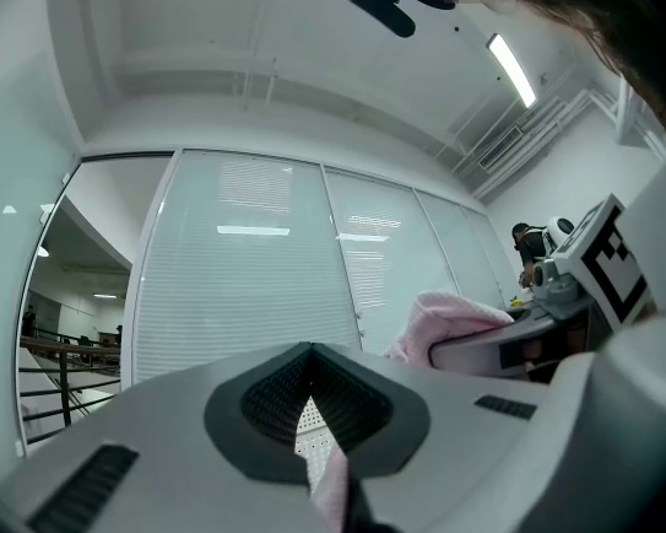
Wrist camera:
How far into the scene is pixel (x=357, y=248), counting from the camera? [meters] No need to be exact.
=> Somewhere near 1.18 m.
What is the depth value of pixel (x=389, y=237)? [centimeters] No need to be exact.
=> Looks like 136 cm.
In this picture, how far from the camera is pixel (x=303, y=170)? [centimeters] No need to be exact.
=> It's roughly 129 cm from the lens.
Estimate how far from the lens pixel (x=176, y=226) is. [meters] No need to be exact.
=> It's 0.74 m away.
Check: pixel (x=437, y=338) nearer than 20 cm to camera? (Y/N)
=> Y
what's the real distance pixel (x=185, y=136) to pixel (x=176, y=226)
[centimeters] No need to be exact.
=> Estimated: 85 cm.
